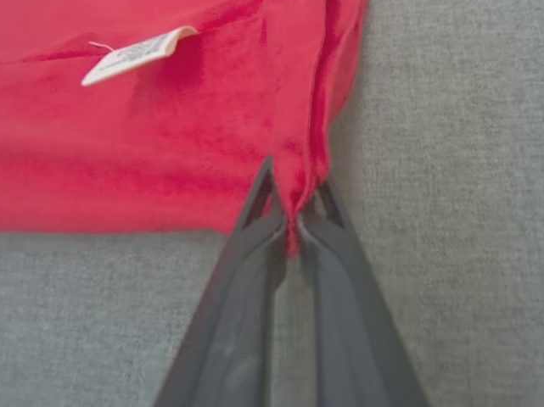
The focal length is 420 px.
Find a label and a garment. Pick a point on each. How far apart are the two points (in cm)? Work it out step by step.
Label: at (138, 55), depth ≈ 14.8 cm
Garment: at (19, 70), depth ≈ 17.4 cm
Difference across the image ≈ 6.3 cm
Depth difference = 17.4 - 14.8 = 2.6 cm
Total distance = sqrt(difference across the image^2 + depth difference^2) = sqrt(6.3^2 + 2.6^2) = 6.8 cm
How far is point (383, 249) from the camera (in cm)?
11.6
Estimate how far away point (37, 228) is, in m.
0.14
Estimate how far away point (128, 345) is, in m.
0.12
